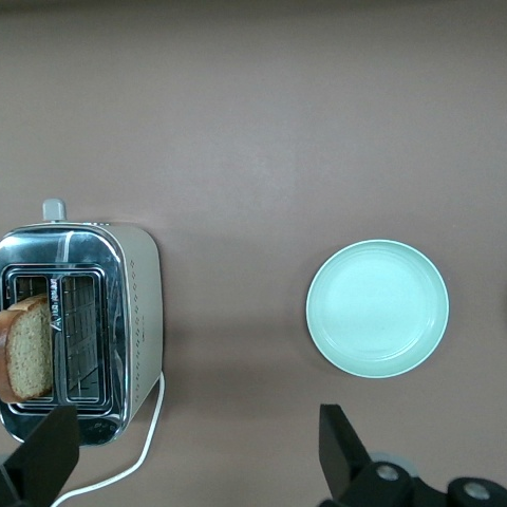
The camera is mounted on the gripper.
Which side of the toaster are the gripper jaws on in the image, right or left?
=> Right
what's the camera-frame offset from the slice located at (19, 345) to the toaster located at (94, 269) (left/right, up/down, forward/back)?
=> 7.2 centimetres to the right, 7.7 centimetres up and 1.7 centimetres forward
